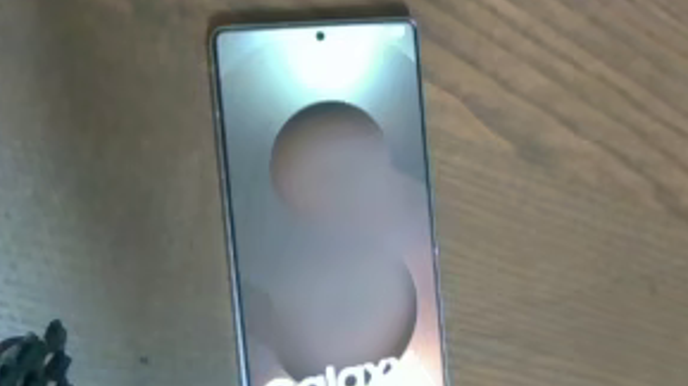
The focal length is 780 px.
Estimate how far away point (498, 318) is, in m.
0.32
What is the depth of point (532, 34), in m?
0.33
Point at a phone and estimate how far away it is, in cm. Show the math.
Position in the image: (317, 79)
Opposite edges: (229, 261), (435, 242)
Apparent size = sqrt((435 - 229)**2 + (261 - 242)**2) = 207 px
Real size ~ 7.7 cm
Distance from the camera = focal length * real size / apparent size = 780 * 7.7 / 207 = 29.0 cm
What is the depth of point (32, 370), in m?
0.09
